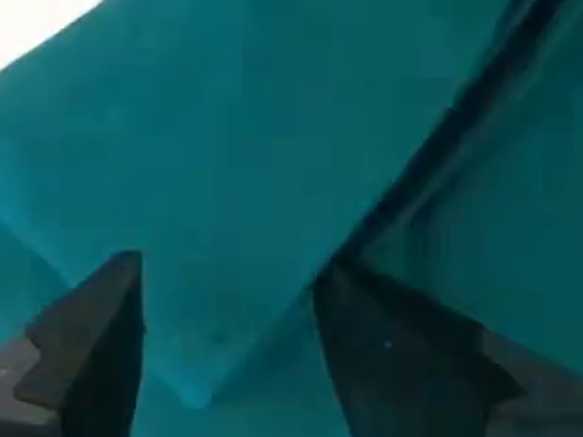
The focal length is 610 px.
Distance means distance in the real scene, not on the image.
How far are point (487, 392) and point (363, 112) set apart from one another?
5.7cm

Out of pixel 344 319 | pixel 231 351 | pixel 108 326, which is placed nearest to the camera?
pixel 108 326

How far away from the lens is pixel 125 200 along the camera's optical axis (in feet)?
0.409

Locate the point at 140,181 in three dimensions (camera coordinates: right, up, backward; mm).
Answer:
(-31, 8, -123)

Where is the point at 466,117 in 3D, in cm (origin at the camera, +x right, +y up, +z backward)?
(2.8, 1.7, -10.7)

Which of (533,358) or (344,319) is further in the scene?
(344,319)

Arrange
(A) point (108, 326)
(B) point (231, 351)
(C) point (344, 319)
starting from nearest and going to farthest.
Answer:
(A) point (108, 326) → (C) point (344, 319) → (B) point (231, 351)

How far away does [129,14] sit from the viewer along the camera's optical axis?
11.9 cm

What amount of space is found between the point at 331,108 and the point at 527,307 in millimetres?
46

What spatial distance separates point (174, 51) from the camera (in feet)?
0.386

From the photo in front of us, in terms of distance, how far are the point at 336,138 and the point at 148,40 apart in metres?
0.043

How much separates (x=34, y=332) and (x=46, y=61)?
7.7cm

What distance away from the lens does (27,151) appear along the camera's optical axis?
127 mm

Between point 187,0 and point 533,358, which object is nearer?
point 533,358

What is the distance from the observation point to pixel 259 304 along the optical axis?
12.1 cm

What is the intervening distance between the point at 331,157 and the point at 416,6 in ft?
0.095

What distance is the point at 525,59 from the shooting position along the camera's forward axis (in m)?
0.103

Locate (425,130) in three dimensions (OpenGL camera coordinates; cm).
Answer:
(2.2, 1.5, -10.8)

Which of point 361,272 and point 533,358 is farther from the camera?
point 361,272

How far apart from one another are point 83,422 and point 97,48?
8.4 centimetres

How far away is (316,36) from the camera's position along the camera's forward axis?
111mm

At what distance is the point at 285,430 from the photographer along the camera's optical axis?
5.02 inches

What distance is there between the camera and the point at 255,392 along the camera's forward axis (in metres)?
0.128
